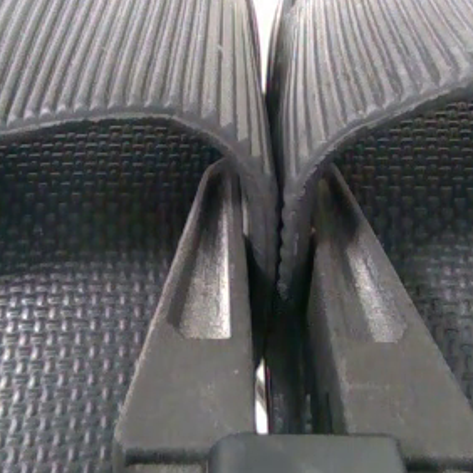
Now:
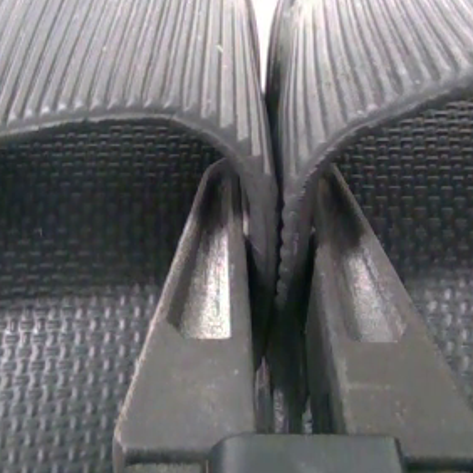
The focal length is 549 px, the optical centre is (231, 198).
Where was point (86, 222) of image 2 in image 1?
moved
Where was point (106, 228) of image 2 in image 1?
moved
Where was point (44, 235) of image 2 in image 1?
moved
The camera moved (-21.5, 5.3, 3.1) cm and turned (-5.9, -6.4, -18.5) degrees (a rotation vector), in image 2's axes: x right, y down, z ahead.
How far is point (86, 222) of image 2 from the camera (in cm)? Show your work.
Same point in image 1: it moved, so can't triangulate
Estimated depth ≈ 11.6 cm
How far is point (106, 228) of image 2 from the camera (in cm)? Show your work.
Same point in image 1: it moved, so can't triangulate
Estimated depth ≈ 11.6 cm
